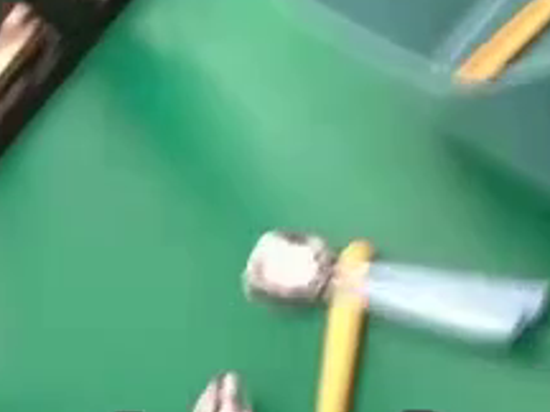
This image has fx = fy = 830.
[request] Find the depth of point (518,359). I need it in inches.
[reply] Looks like 13.7 in.
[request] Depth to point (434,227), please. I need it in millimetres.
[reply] Its depth is about 407 mm.
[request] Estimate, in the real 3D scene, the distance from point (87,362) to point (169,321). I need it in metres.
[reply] 0.065 m or so.
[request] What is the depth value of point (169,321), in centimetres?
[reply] That's 47.8 cm.
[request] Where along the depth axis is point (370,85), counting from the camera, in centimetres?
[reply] About 48.5 cm from the camera.
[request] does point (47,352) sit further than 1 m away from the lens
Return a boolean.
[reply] false
